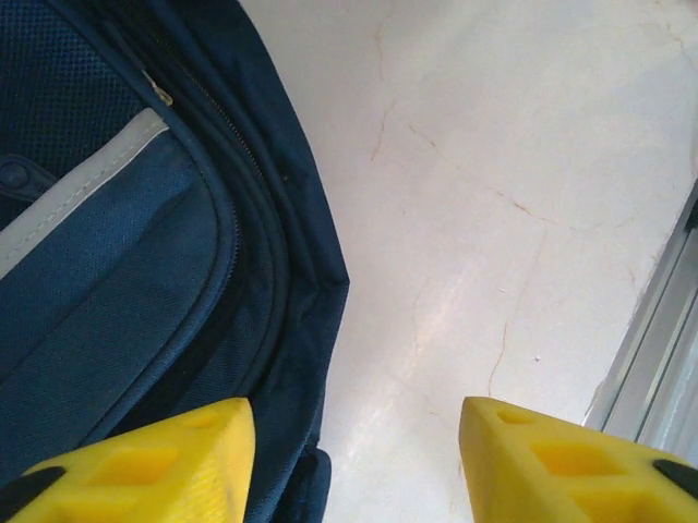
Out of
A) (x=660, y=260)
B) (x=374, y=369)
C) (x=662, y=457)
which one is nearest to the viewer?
(x=662, y=457)

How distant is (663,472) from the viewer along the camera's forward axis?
61mm

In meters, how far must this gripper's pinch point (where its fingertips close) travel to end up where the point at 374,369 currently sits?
0.148

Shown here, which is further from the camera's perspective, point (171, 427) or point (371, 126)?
point (371, 126)

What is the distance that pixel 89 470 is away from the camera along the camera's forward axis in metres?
0.064

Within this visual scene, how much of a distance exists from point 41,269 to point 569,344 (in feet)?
0.966

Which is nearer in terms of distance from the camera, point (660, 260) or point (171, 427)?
point (171, 427)

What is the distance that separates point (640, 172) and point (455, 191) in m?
0.171

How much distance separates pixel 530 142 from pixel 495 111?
0.109ft

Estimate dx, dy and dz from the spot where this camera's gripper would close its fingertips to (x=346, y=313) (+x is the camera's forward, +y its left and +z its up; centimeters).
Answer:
(14.4, 0.3, 0.6)

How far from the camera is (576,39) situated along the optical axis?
1.065 feet

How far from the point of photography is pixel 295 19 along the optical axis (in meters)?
0.252

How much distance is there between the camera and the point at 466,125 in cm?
28.1

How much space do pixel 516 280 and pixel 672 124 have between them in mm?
212

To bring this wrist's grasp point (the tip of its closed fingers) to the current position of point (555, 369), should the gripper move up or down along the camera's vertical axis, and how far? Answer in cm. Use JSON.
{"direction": "down", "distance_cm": 3.7}

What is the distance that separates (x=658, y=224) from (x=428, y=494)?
266 mm

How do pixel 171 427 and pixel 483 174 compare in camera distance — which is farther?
pixel 483 174

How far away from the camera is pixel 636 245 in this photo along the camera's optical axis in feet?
1.041

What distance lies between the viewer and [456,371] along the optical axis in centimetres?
25.5

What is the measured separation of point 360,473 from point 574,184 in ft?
0.792

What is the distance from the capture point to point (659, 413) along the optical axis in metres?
0.290

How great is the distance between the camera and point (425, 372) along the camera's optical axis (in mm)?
249

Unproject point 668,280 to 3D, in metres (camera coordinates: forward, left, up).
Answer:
(0.316, -0.238, -0.015)

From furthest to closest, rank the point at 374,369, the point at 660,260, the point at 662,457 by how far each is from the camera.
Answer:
the point at 660,260 → the point at 374,369 → the point at 662,457

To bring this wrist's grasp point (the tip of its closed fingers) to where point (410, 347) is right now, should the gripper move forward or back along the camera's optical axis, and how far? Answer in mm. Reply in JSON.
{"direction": "forward", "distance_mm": 154}

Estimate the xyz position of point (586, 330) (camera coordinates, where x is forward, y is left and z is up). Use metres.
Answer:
(0.291, -0.162, -0.048)

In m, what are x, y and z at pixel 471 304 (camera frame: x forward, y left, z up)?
(0.264, -0.075, -0.027)
